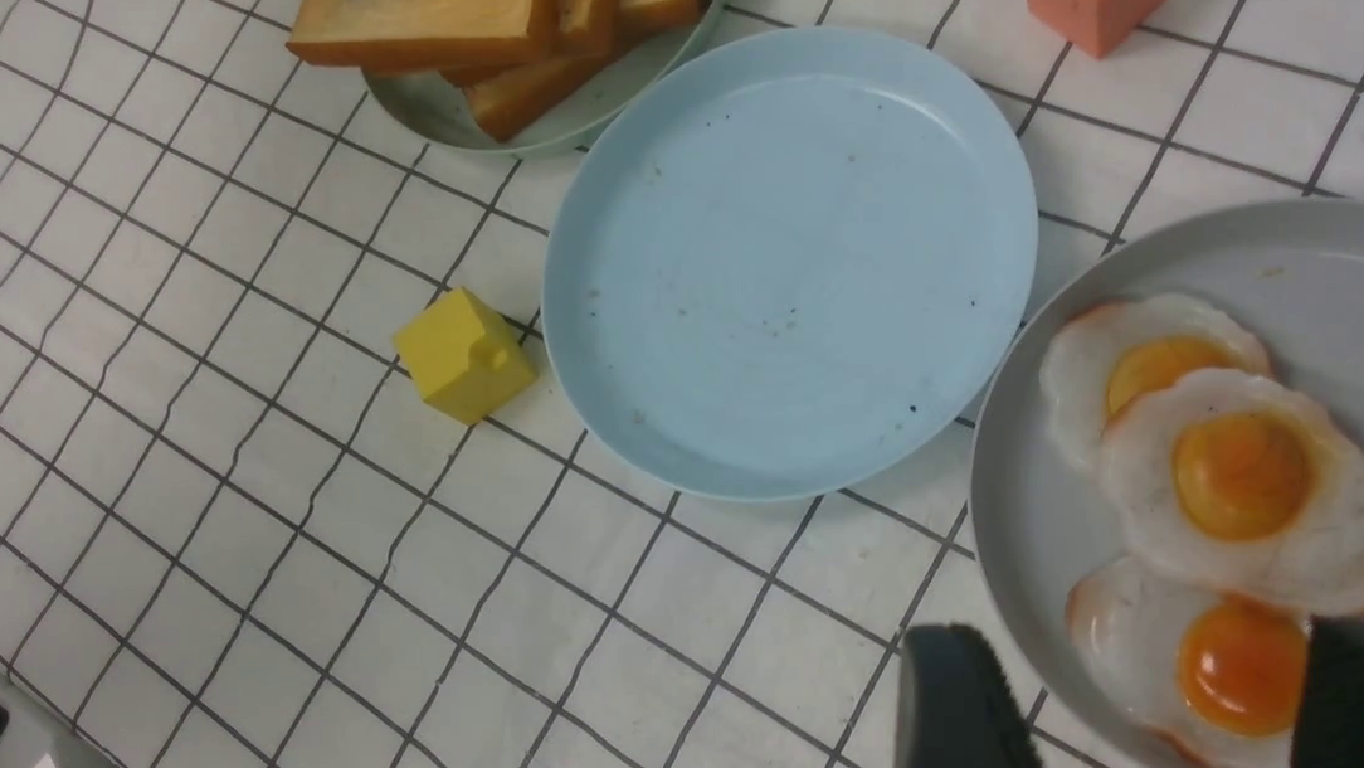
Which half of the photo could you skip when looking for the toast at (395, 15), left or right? Right
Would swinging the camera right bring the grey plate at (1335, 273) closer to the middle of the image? Yes
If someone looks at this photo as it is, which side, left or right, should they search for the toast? Left
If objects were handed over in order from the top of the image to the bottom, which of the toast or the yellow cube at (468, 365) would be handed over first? The toast
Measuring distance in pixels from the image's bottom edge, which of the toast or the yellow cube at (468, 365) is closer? The yellow cube
